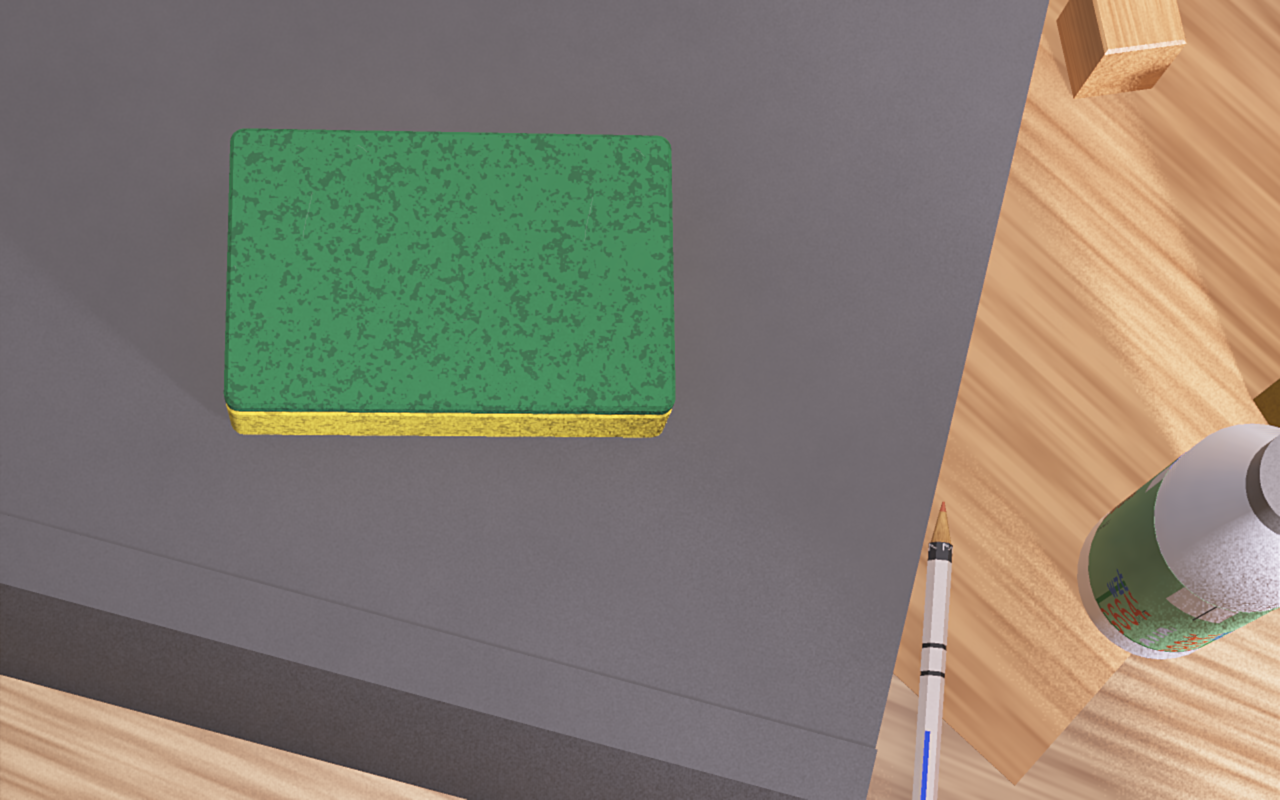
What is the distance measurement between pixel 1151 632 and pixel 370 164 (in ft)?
1.09

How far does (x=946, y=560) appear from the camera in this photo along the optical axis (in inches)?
34.48

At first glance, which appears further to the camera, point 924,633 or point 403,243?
point 924,633

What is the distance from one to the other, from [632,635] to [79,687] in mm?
243

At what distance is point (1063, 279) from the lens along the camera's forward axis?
91.1 cm

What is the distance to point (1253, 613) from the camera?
794 mm

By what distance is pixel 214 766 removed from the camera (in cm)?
84.7

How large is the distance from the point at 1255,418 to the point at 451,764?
313 millimetres

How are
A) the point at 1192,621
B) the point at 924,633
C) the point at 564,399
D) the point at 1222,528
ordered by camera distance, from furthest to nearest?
the point at 924,633 → the point at 1192,621 → the point at 1222,528 → the point at 564,399

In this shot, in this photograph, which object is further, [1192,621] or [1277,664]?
[1277,664]

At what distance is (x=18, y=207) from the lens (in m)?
0.67

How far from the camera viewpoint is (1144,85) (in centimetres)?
92.5

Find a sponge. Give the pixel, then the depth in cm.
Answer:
(449, 284), 63.9 cm

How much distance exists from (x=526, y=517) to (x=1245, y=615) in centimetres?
25.3

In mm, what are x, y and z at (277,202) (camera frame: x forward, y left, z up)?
(640, 87, 47)

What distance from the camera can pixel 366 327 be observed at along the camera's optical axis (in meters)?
0.64

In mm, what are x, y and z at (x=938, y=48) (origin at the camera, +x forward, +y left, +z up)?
(698, -78, 92)

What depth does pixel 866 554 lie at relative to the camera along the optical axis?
66.3 centimetres
